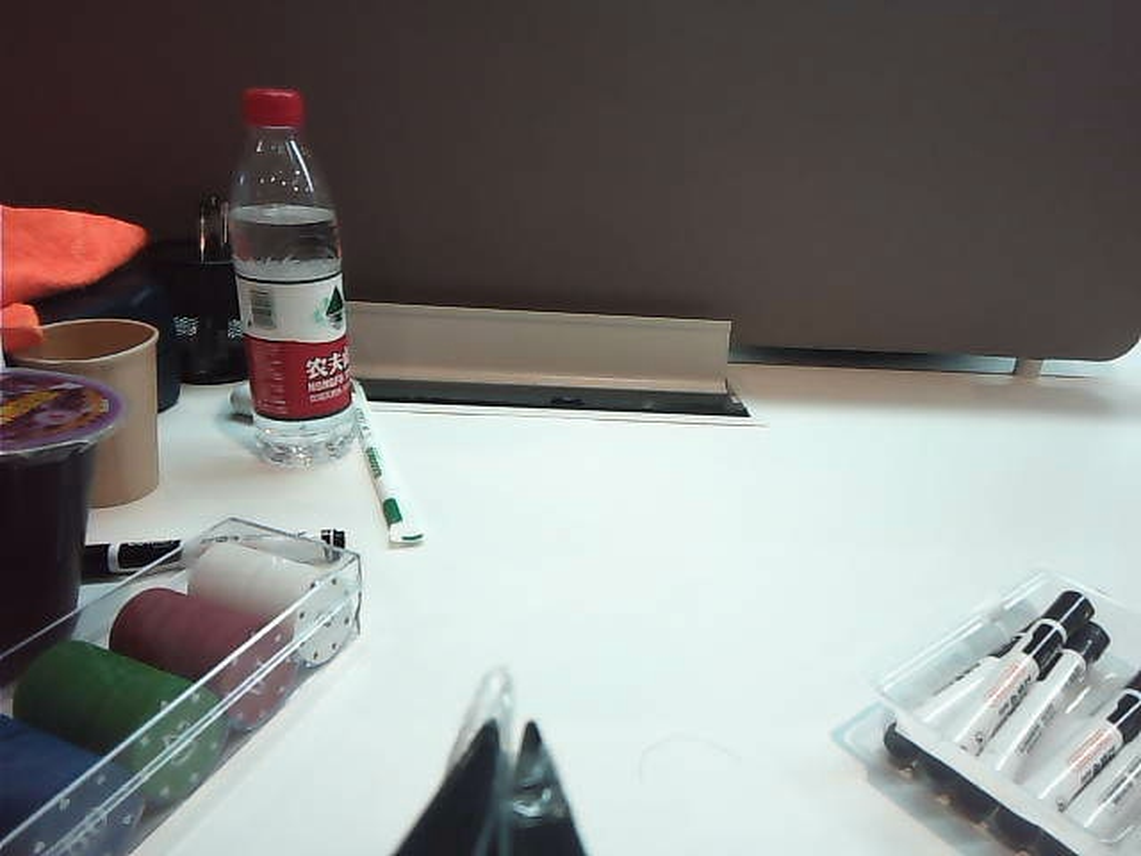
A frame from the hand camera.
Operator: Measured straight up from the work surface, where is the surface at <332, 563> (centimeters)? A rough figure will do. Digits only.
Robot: 4
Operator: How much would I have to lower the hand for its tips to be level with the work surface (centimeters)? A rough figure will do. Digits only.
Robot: 17
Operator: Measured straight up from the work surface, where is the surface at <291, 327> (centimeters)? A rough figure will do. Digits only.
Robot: 10
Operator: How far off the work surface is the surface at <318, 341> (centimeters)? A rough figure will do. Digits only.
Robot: 9
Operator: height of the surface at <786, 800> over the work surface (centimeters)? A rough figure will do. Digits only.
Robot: 0
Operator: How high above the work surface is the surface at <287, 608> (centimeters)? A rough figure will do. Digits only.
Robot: 4
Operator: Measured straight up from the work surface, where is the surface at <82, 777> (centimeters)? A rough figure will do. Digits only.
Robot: 4
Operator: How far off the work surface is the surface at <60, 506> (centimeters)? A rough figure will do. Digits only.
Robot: 8
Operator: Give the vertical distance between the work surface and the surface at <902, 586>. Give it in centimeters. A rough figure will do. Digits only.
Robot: 0
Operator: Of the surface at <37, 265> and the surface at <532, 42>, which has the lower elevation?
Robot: surface at <37, 265>
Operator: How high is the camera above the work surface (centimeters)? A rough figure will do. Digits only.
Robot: 24
